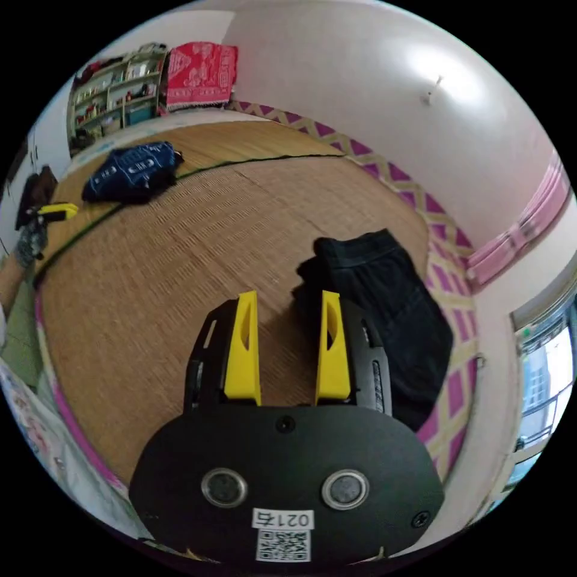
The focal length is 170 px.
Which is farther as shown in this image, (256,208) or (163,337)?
(256,208)

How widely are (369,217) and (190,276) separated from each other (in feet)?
2.16

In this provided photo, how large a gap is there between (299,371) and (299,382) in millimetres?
18

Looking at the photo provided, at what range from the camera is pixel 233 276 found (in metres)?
0.31

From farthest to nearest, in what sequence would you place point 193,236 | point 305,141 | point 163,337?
1. point 305,141
2. point 193,236
3. point 163,337

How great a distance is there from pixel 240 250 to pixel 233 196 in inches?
7.99

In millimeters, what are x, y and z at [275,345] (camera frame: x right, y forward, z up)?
(-24, 272, -84)

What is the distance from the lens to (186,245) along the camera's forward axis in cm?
30.3

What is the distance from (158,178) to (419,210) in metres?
1.67

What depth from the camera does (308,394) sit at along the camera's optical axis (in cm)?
24.8

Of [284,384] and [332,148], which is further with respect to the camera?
[332,148]

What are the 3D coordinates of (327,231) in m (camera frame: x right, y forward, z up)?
(0.106, 0.461, 0.178)

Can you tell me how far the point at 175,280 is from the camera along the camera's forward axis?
0.26 meters

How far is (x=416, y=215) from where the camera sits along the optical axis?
3.161 ft

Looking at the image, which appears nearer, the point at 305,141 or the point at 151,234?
the point at 151,234

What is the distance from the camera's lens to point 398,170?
1002 millimetres

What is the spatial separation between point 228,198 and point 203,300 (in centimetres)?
30.2

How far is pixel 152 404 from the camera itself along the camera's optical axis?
6.50 inches

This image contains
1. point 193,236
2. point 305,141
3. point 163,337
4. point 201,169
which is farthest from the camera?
point 305,141

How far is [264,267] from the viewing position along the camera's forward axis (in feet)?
1.10

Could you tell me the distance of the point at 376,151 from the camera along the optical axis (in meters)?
1.01

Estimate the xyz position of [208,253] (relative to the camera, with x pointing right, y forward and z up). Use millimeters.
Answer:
(-162, 311, 80)

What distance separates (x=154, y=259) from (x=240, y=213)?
0.753 feet
